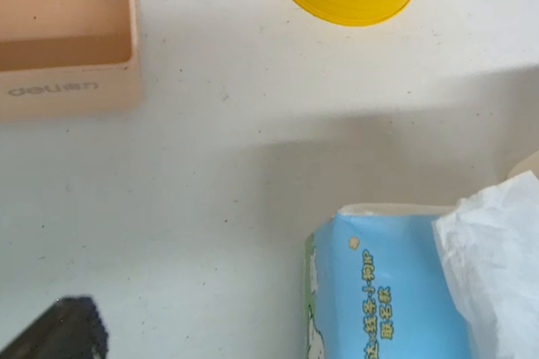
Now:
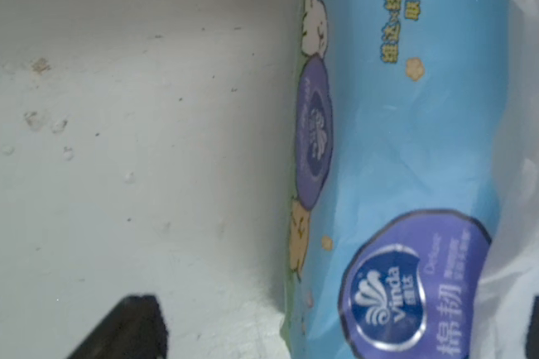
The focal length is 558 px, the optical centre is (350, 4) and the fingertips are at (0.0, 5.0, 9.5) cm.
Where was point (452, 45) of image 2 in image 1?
[424, 357]
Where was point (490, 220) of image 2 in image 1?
out of view
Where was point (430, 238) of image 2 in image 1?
out of view
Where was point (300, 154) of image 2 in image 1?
out of view
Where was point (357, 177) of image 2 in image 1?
out of view
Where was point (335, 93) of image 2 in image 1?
out of view
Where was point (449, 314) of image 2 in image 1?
out of view
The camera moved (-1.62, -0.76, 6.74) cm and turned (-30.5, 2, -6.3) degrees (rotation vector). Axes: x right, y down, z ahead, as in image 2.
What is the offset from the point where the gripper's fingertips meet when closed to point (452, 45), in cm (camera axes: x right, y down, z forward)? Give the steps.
Same point in image 1: (424, 357)
Lens distortion: small
With the camera's turn undone = (424, 357) rotated by (30.5, -2, 6.3) degrees = (376, 26)
Parallax in x = 376 - 452 = -76 px
Pixels from centre = 376 - 350 = 26 px
Depth = (focal length × move right - pixels from centre × move ahead) / parallax = (558 × (-1.62) - 26 × 6.74) / (-76) = (-903.96 - 175.24) / (-76) = -1079.2 / (-76) = 14.2 cm
Right of the camera = (x - centre x) × depth / focal length = (452 - 350) × 14.2 / 558 = 2.6 cm
Down from the camera = (y - centre y) × depth / focal length = (45 - 4) × 14.2 / 558 = 1.0 cm
Offset = (right, down, depth) - fingertips = (2.6, 1.0, 14.2) - (0.0, 5.0, 9.5) = (2.6, -4.0, 4.7) cm
Between the fingers? no
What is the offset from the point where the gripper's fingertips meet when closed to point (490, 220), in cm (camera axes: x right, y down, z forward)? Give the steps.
Same point in image 1: out of view, so can't triangulate
Depth by eye ≈ 14.8 cm
Right of the camera ≈ 3.7 cm
Down from the camera ≈ 5.4 cm
Offset = (right, down, depth) - fingertips = (3.7, 5.4, 14.8) - (0.0, 5.0, 9.5) = (3.7, 0.4, 5.3) cm
Between the fingers? no
